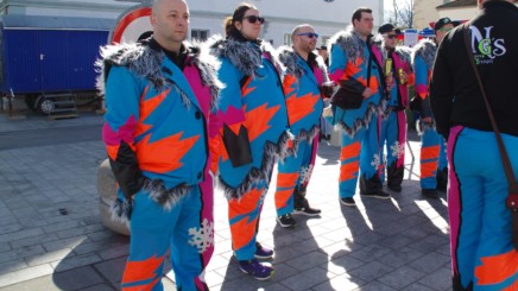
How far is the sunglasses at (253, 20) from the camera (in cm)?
287.4
